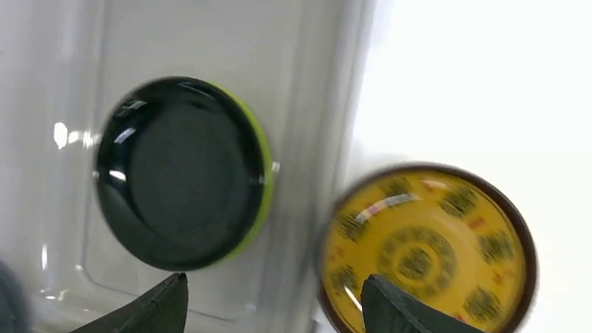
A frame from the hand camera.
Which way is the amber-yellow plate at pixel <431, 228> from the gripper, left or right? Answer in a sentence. To line up with the amber-yellow plate at pixel <431, 228>, the gripper must shift right.
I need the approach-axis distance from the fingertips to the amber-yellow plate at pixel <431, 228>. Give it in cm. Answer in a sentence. The approach-axis offset between the TCP and the amber-yellow plate at pixel <431, 228> is 10.2 cm.
